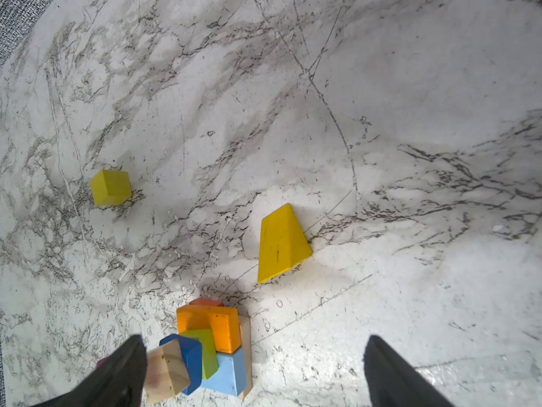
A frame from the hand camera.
<question>How deep is the orange brick at (196, 317) relative to the fingertips, in the gripper's pointing direction? Round it.</question>
<answer>Approx. 9 cm.</answer>
<question>Is the orange brick at (196, 317) leftward or rightward of the gripper?</question>
<answer>Left.</answer>
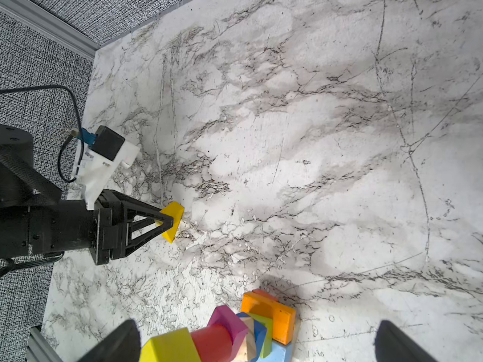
<question>How deep is the magenta block at (223, 317) relative to the fingertips, in the gripper's pointing direction? Round it.</question>
<answer>Approx. 8 cm.</answer>
<question>Is the magenta block at (223, 317) leftward or rightward of the gripper?</question>
<answer>Left.</answer>
